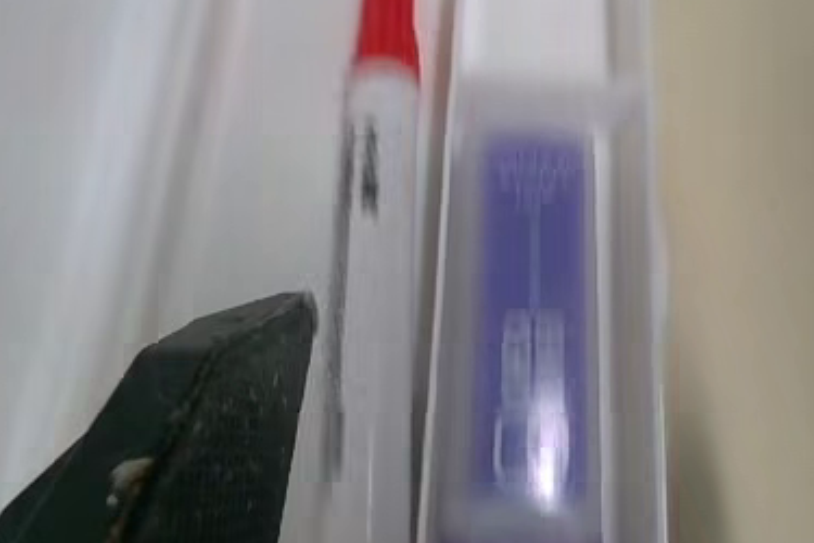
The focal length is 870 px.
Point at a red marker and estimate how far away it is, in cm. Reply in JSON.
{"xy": [365, 350], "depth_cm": 15.2}
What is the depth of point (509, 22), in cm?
18.5
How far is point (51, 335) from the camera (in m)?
0.137
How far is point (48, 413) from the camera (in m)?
0.134
